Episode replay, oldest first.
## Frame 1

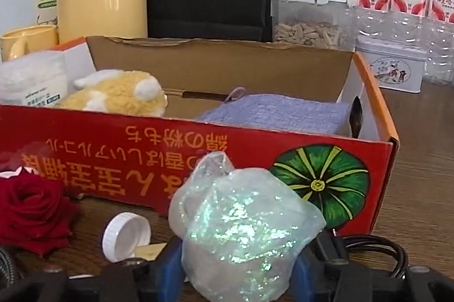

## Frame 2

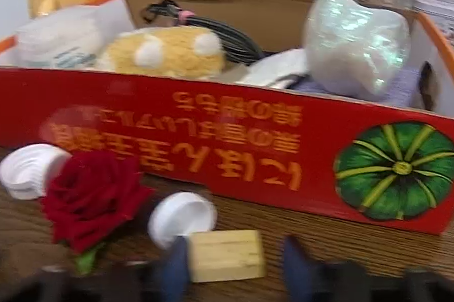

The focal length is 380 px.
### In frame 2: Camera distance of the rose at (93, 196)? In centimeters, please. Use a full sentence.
The rose at (93, 196) lies at roughly 16.4cm from the camera.

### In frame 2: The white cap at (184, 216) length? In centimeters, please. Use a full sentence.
The true length of the white cap at (184, 216), not its pixel size, is 3.2cm.

